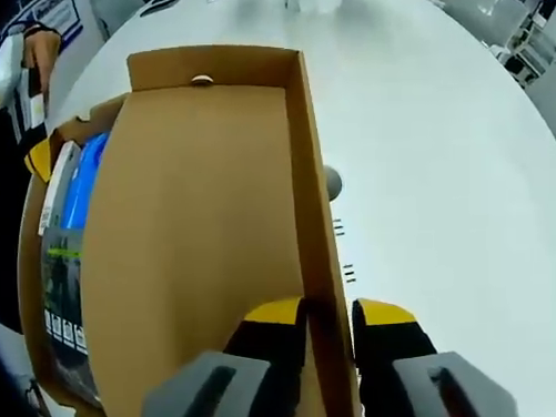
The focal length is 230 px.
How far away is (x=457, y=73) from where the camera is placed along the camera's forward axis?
11.25 inches

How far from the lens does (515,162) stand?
0.688 feet

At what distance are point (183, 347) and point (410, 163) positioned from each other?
0.861ft

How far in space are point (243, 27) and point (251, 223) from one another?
42.7cm

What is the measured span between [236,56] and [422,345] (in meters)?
0.238

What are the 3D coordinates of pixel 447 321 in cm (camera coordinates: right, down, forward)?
(15.3, 11.2, 15.8)

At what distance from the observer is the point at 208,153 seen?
0.175 meters

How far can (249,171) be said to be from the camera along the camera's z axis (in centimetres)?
17.2

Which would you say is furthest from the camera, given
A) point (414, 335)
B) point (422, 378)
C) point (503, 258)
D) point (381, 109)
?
point (381, 109)

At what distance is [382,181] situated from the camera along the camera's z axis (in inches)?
8.50

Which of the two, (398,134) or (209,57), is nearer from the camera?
(209,57)

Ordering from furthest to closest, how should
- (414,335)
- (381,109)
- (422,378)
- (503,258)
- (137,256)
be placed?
(381,109) → (503,258) → (137,256) → (414,335) → (422,378)

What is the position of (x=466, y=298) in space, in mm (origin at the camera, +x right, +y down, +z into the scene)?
(180, 95, 162)

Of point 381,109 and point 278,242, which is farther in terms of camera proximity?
point 381,109

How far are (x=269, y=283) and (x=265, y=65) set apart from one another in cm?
18.5

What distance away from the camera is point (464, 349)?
0.469ft

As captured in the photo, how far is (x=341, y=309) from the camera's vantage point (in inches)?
3.86

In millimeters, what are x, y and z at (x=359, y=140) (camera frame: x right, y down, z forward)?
(87, -75, 236)

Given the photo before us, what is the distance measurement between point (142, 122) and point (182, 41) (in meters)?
0.326

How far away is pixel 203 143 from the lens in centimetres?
17.9

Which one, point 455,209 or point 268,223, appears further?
point 455,209

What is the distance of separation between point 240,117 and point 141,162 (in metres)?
0.095

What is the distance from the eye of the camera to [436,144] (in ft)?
0.748
